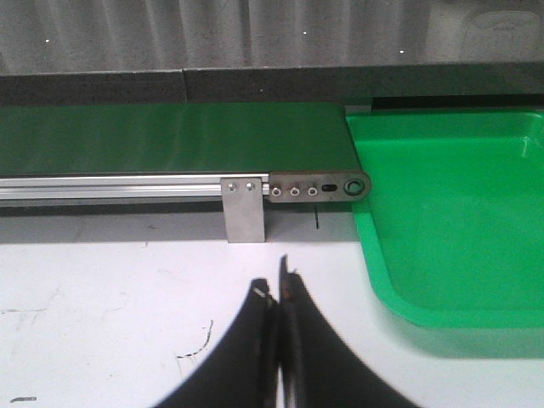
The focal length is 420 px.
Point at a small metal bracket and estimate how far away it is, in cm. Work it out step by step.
Position in the image: (240, 191)
Edges: (223, 210), (262, 209)
Size in the image = √((262 − 223)² + (210 − 209)²) = 39 px
Physical size ≈ 3.3 cm
Depth = focal length × physical size ÷ size in the image = 420 × 3.3 ÷ 39 = 35.5 cm
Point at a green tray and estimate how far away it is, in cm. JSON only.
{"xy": [450, 218], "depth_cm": 38.8}
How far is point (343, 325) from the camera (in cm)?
29.3
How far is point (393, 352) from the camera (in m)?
0.28
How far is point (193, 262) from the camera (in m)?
0.35
